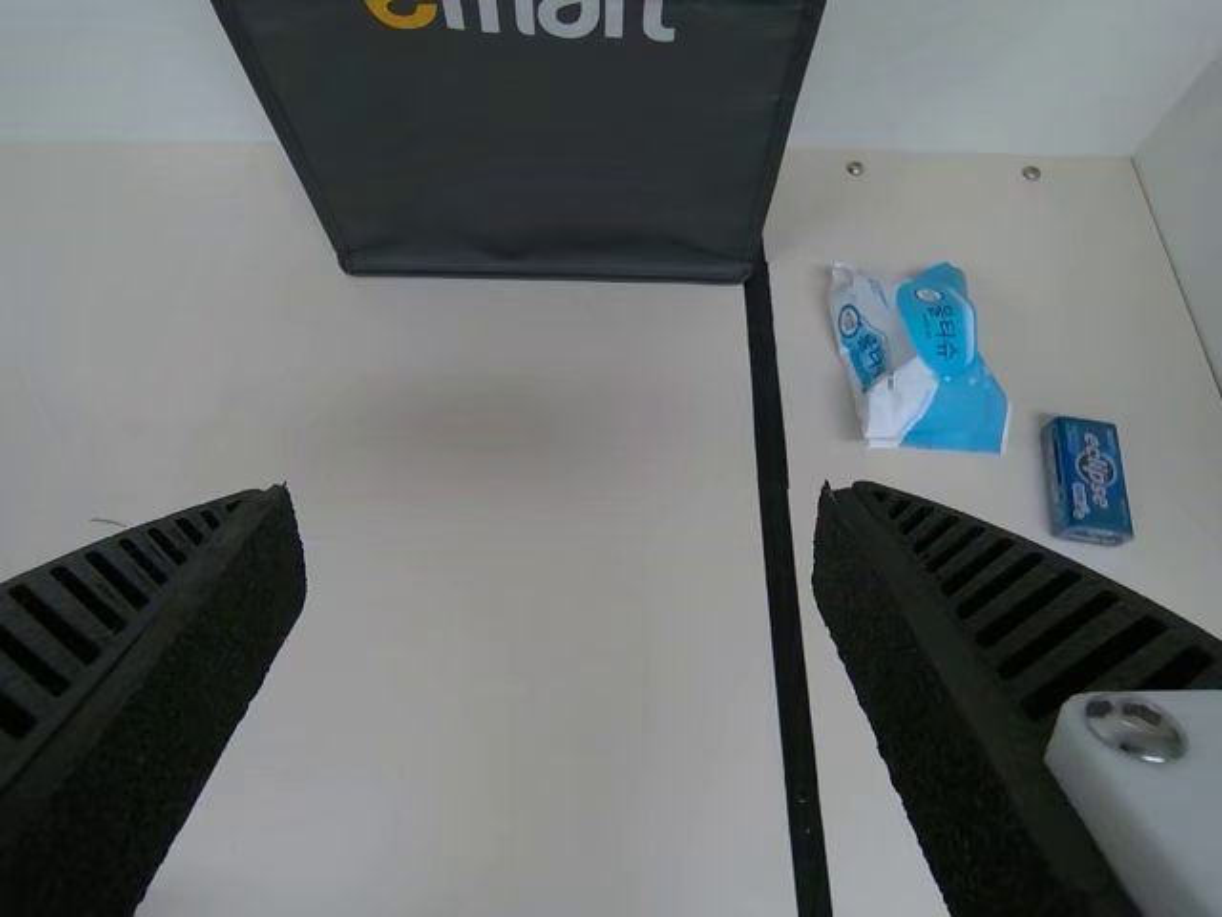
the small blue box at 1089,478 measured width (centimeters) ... 4
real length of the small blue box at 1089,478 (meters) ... 0.08
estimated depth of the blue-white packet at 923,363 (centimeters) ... 44
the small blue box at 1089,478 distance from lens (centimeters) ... 46
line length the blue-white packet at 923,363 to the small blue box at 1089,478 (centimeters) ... 13
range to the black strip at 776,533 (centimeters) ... 46
